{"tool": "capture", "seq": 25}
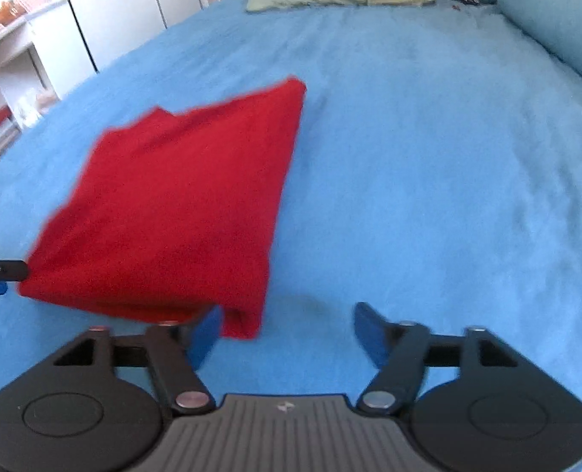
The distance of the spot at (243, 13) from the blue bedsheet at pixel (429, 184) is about 110.5cm.
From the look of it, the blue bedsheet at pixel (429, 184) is 23.5cm from the camera.
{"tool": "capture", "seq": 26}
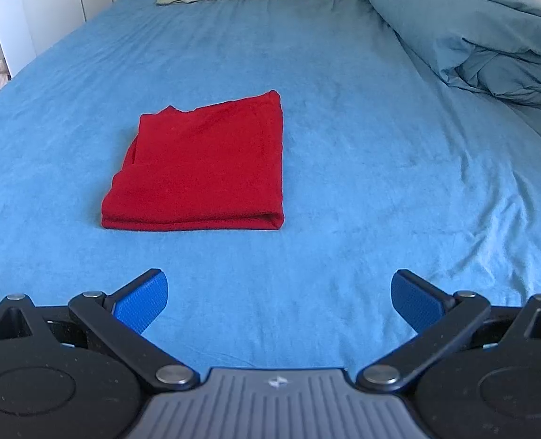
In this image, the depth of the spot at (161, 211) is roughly 42.5cm.
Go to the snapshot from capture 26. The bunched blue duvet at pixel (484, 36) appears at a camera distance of 55.3cm.
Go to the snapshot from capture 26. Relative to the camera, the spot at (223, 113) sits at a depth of 57.7cm.
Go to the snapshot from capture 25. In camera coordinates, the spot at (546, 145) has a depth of 25.1cm.
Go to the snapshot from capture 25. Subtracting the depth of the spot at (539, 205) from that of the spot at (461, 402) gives -14.9cm.
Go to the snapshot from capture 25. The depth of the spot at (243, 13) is 95.4cm.
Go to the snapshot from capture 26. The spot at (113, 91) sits 72.8cm from the camera.
